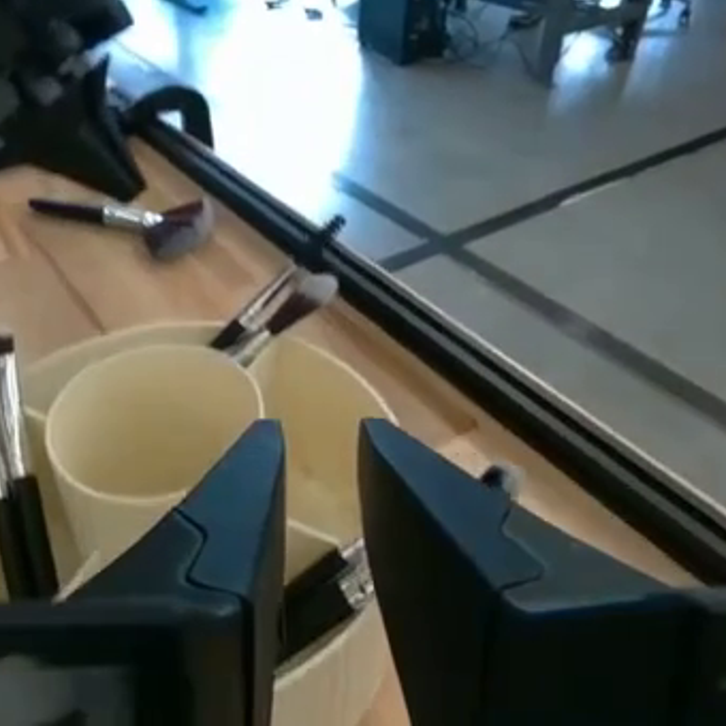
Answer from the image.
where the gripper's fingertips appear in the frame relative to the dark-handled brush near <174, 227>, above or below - below
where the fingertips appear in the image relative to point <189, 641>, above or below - above
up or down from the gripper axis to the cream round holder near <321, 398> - down
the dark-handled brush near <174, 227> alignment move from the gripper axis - 77 millimetres to the left, 45 millimetres down
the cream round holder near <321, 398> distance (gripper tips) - 141 millimetres
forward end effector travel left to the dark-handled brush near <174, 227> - 386 millimetres
